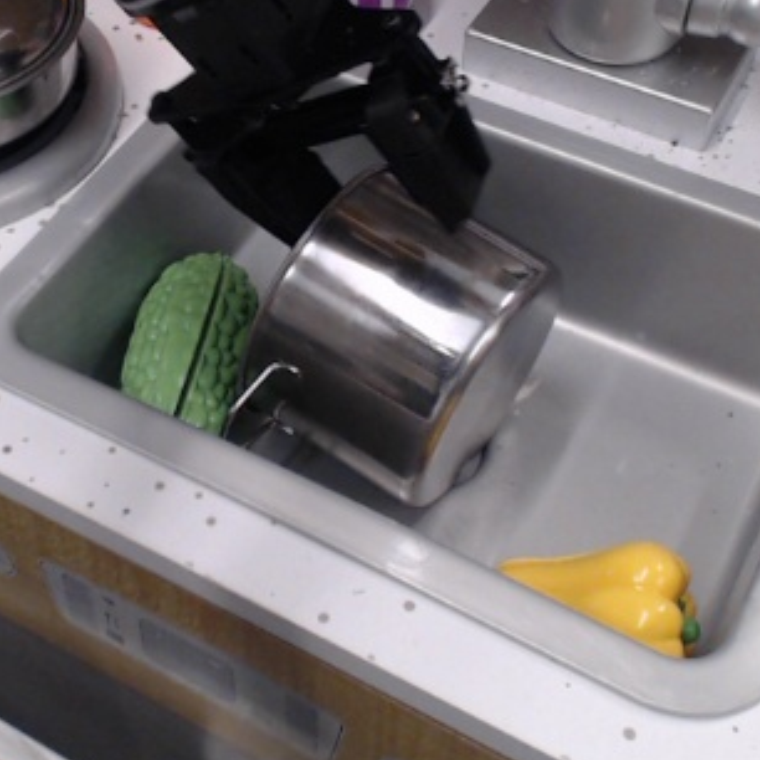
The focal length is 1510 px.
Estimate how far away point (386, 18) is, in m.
0.405
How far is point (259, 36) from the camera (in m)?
0.403
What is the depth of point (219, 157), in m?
0.447
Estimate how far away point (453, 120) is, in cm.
43.3
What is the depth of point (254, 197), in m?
0.456
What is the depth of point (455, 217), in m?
0.431
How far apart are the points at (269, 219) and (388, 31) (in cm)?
8.8
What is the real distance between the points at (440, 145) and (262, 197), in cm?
6.8
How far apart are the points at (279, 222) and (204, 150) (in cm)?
3.4
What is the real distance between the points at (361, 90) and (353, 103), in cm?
0.5
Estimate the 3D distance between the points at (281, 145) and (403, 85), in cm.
5.5
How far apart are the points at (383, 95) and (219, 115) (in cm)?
6.5
